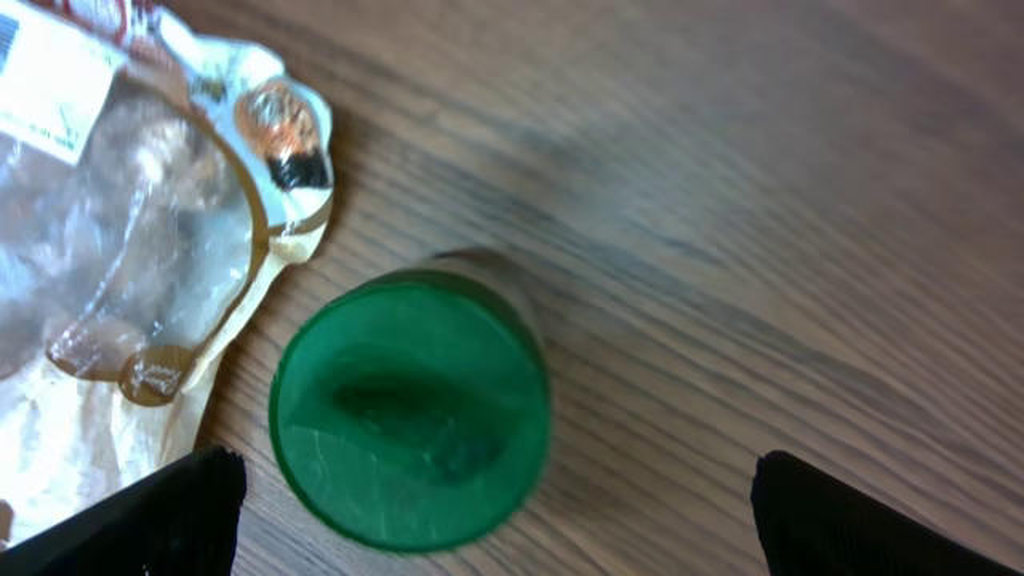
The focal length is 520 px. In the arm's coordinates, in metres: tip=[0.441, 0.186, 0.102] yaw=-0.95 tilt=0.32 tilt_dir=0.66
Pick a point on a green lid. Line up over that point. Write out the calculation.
Green lid: pixel (410, 400)
Going straight down, the gripper lands at: (508, 431)
Gap right in the picture ~ -0.022 m
Gap up in the picture ~ 0.007 m
Picture right, in the arm's axes = (cos(yaw), sin(yaw)) = (cos(-0.95), sin(-0.95)) = (0.582, -0.813)
Picture up, in the arm's axes = (-sin(yaw), cos(yaw)) = (0.813, 0.582)
Move = gap right * picture right + gap up * picture up = -0.022 * (0.582, -0.813) + 0.007 * (0.813, 0.582) = (-0.007, 0.022) m
Target = tip + move = (0.441, 0.186) + (-0.007, 0.022) = (0.434, 0.208) m
Distance to move = sqrt((-0.007)**2 + 0.022**2) = 0.023 m
Lined up before the move (within 0.02 m)? 0.023 >= 0.02, so no
